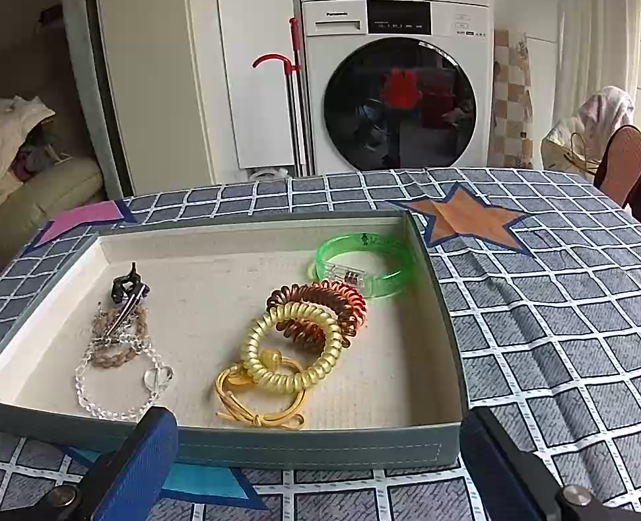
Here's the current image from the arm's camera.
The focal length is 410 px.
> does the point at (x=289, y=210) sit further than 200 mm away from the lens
yes
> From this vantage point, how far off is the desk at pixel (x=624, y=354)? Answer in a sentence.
Along the camera's viewing axis, the desk at pixel (x=624, y=354) is 215 mm out.
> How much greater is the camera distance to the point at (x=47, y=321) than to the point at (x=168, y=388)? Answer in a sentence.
The point at (x=47, y=321) sits deeper in the scene than the point at (x=168, y=388), by 47 mm.
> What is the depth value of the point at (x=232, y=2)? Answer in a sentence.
As far as I can tell, the point at (x=232, y=2) is 1097 mm from the camera.
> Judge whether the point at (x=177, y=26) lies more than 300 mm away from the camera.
yes
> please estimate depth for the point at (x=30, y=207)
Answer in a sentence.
The camera depth at the point at (x=30, y=207) is 799 mm.
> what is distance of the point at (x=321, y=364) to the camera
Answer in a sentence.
The point at (x=321, y=364) appears at a camera distance of 214 mm.
